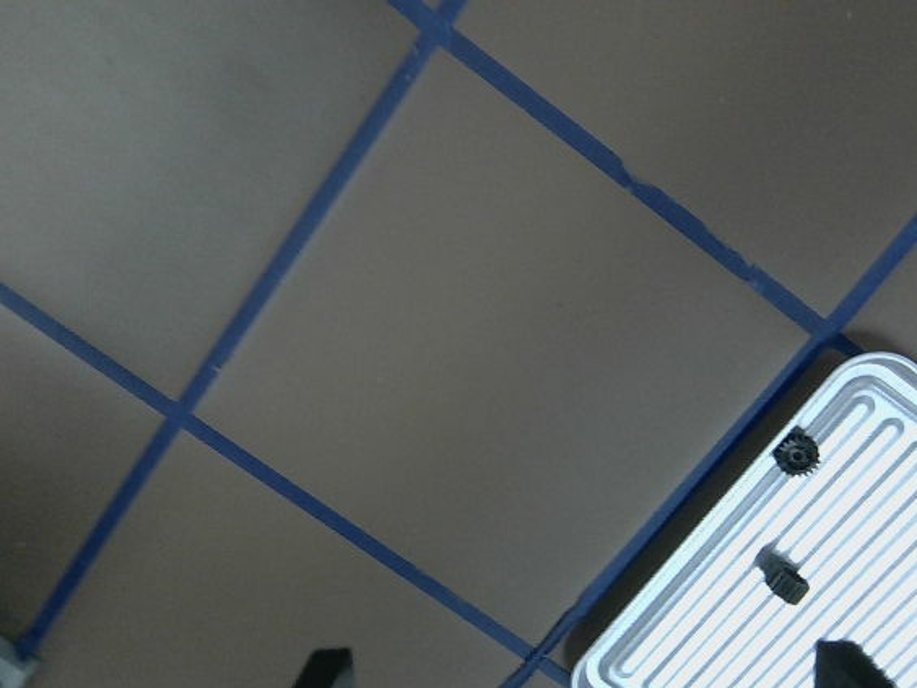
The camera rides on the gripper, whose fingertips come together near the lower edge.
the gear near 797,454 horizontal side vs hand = right
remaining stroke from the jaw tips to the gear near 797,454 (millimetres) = 223
